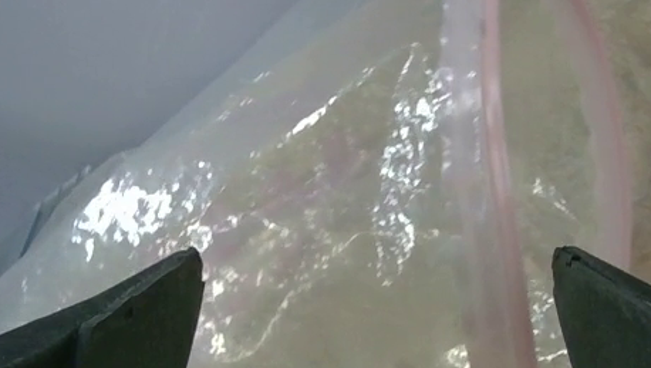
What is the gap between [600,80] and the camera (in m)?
0.236

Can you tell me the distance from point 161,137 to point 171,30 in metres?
0.096

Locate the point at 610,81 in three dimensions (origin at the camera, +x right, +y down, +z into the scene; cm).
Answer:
(11.3, -4.0, 23.3)

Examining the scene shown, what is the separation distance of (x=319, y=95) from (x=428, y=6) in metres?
0.086

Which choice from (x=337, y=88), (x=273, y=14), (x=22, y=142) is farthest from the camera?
(x=22, y=142)

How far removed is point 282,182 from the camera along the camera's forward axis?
0.361 meters

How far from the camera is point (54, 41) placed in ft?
1.573

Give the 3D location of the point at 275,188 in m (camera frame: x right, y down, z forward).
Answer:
(-0.028, 0.002, 0.363)

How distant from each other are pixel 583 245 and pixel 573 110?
6.0 cm

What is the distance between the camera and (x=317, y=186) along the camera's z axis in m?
0.337

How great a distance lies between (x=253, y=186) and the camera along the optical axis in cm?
37.8

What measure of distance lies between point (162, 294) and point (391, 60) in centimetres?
26.6

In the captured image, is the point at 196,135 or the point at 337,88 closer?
the point at 337,88

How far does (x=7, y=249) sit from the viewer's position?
616 mm

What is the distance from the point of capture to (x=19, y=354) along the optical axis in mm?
73

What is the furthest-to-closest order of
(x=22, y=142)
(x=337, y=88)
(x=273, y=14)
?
(x=22, y=142)
(x=273, y=14)
(x=337, y=88)

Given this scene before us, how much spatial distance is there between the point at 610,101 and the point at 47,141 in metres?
0.483

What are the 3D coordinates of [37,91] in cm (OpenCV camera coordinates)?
(-23.1, -7.6, 51.7)

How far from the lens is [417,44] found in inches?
13.24

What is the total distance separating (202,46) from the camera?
1.572 feet

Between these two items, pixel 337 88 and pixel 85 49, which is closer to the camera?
pixel 337 88

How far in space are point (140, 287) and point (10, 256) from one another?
22.24 inches
